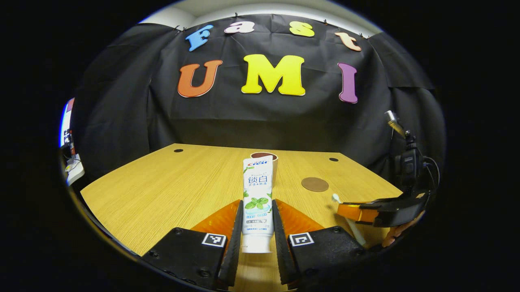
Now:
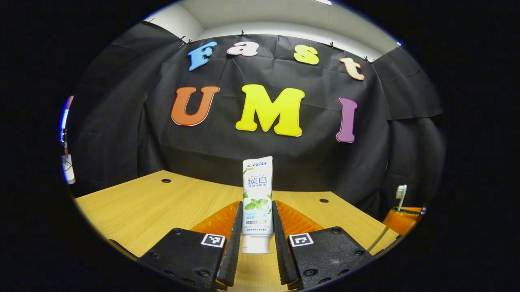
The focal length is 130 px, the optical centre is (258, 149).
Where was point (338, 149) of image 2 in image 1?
[342, 108]
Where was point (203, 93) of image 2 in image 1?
[207, 67]
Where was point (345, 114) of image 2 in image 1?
[345, 77]
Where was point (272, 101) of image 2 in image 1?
[274, 66]
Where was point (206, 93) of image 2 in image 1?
[210, 67]
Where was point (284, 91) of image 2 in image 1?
[284, 58]
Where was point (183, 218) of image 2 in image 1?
[196, 175]
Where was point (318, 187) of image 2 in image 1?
[327, 144]
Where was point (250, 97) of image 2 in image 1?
[252, 65]
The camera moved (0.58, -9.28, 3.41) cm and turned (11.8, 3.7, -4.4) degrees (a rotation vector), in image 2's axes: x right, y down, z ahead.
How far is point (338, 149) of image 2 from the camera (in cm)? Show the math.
Same point in image 1: (342, 108)
Lens distortion: too large to triangulate
Depth ≈ 64.8 cm
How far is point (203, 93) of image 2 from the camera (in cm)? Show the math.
Same point in image 1: (207, 67)
Lens distortion: too large to triangulate
Depth ≈ 64.2 cm
